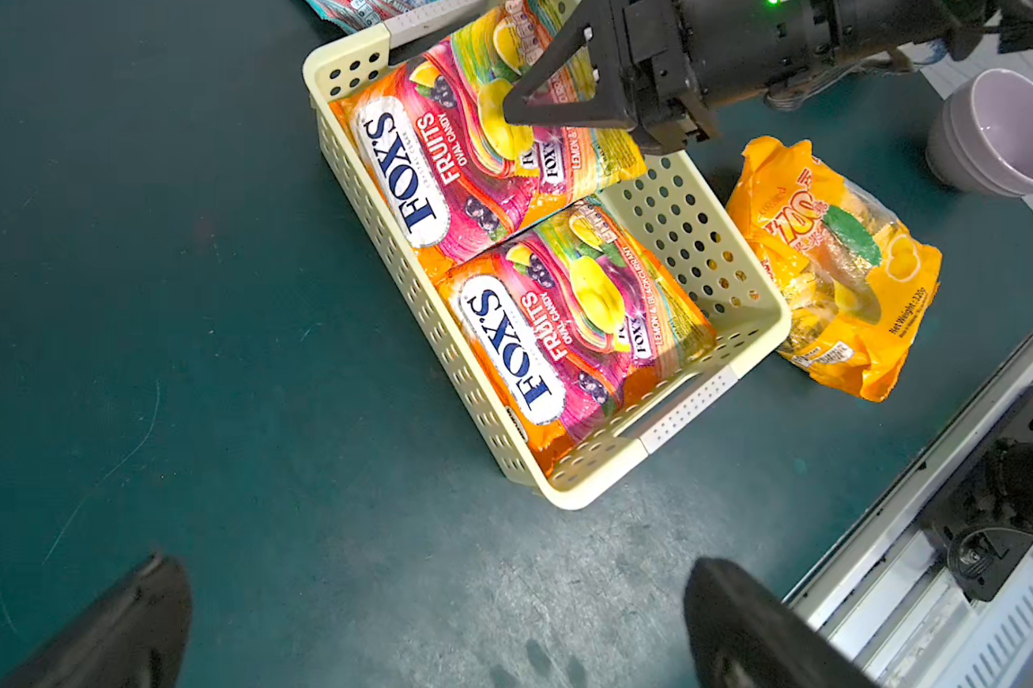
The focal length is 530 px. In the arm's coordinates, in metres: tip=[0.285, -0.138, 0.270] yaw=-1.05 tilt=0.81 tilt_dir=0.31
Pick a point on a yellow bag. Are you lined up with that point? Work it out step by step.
Yellow bag: pixel (850, 268)
Going straight down, the gripper lands at: (350, 507)
Error right in the image ≈ 0.364 m
Error up in the image ≈ 0.156 m
Image right, in the arm's axes = (cos(yaw), sin(yaw)) = (cos(-1.05), sin(-1.05)) = (0.498, -0.867)
Image up, in the arm's axes = (-sin(yaw), cos(yaw)) = (0.867, 0.498)
Move = error right · image right + error up · image up = 0.364 · (0.498, -0.867) + 0.156 · (0.867, 0.498) = (0.317, -0.238) m
Goal = tip + move = (0.285, -0.138) + (0.317, -0.238) = (0.602, -0.376) m
Length of the move = √(0.317² + (-0.238)²) = 0.396 m
Lined up (within 0.02 m)? 0.396 ≥ 0.02, so no
